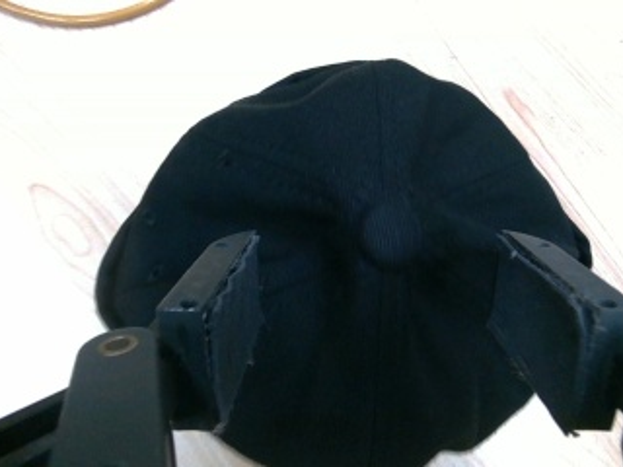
The camera sees the point at (26, 236) at a depth of 21.6 cm.
Between the point at (43, 333) and the point at (586, 35), the distance is 33.2 cm.
Taking depth into account, the point at (30, 283) and the point at (26, 236) are 2.3 cm apart.
Between the point at (176, 255) and the point at (30, 283), the one closer to the camera is the point at (176, 255).
The point at (43, 333) has a depth from the camera of 21.0 cm.
The scene depth at the point at (586, 35) is 23.4 cm.
In camera coordinates, the point at (524, 143) has a depth of 22.6 cm.
Going straight from the point at (43, 388) to the point at (524, 143) covers 27.3 cm.
